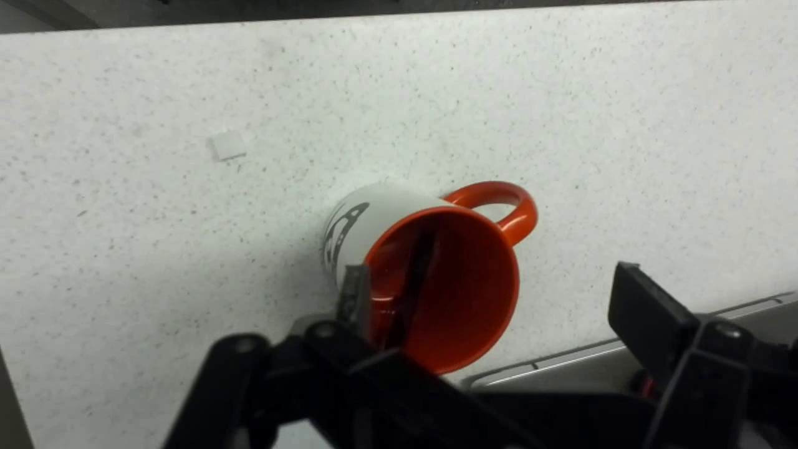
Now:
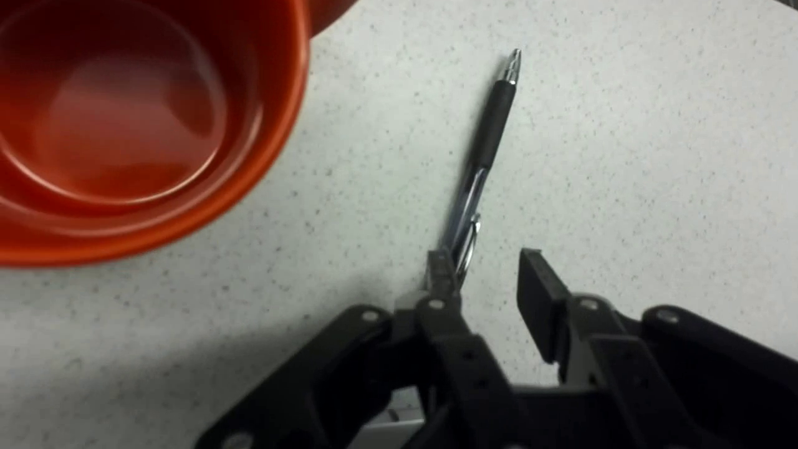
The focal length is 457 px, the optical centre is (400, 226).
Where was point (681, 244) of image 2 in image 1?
[721, 216]
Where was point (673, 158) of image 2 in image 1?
[709, 156]
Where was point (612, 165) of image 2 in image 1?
[660, 178]
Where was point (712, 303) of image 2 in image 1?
[750, 249]
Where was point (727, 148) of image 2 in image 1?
[758, 133]
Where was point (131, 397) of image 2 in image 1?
hidden
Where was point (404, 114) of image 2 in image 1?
hidden
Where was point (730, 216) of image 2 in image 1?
[764, 183]
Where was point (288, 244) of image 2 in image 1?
hidden
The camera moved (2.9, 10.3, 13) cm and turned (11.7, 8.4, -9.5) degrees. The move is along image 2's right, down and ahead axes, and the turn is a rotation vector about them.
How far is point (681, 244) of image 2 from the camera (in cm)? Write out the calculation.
Same point in image 1: (721, 216)
Lens distortion: small
Corrected for the turn = (721, 216) rotated by (-11.7, -8.4, 9.5) degrees = (627, 352)
Shift in y = 352 − 244 = 108 px
Pixels from centre = 352 − 226 = 126 px
Depth = (focal length × move down − pixels from centre × move ahead) ÷ shift = (457 × 10.3 − 126 × 13) ÷ 108 = (4707.1 − 1638) ÷ 108 = 3069.1 ÷ 108 = 28.4 cm
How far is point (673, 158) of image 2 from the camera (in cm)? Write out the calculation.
Same point in image 1: (709, 156)
Lens distortion: small
Corrected for the turn = (709, 156) rotated by (-11.7, -8.4, 9.5) degrees = (619, 294)
Shift in y = 294 − 158 = 136 px
Pixels from centre = 294 − 226 = 68 px
Depth = (focal length × move down − pixels from centre × move ahead) ÷ shift = (457 × 10.3 − 68 × 13) ÷ 136 = (4707.1 − 884) ÷ 136 = 3823.1 ÷ 136 = 28.1 cm
